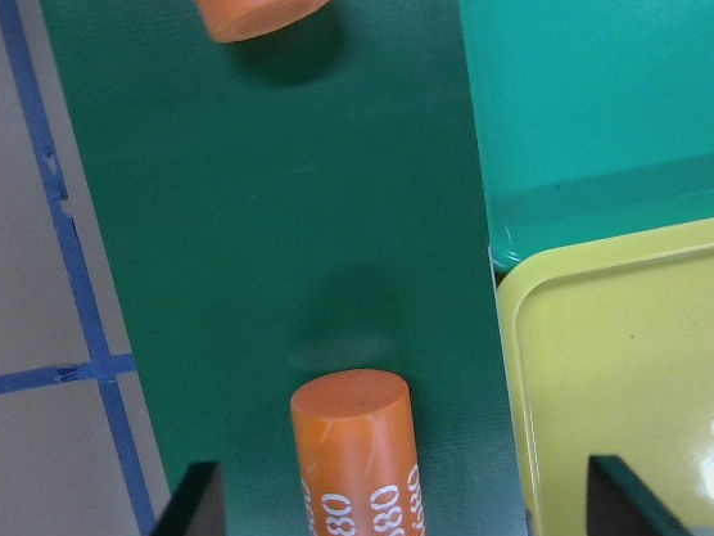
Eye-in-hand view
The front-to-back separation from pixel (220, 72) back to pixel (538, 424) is 11.7 centimeters.
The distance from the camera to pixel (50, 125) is 28.3 centimeters.
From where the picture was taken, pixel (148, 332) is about 23.6 centimeters away.
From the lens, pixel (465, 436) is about 25.8 centimeters away.
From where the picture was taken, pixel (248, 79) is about 22.0 centimeters away.
